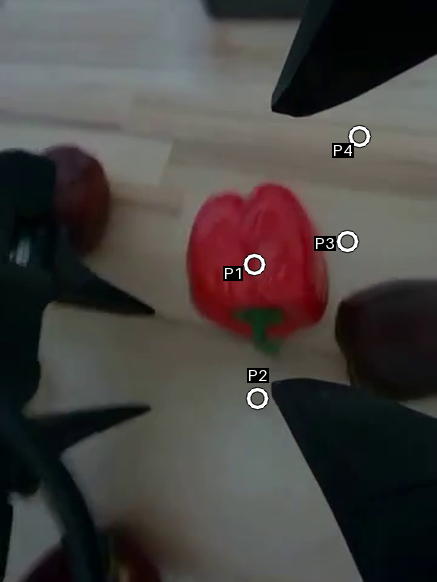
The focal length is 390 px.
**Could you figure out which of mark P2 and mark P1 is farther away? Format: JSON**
{"value": "mark P2"}

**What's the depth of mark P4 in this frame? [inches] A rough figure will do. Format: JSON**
{"value_in": 11}

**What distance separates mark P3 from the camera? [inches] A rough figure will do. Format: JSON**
{"value_in": 10}

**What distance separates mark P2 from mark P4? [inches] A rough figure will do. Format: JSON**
{"value_in": 8}

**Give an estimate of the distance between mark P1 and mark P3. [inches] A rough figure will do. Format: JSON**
{"value_in": 4}

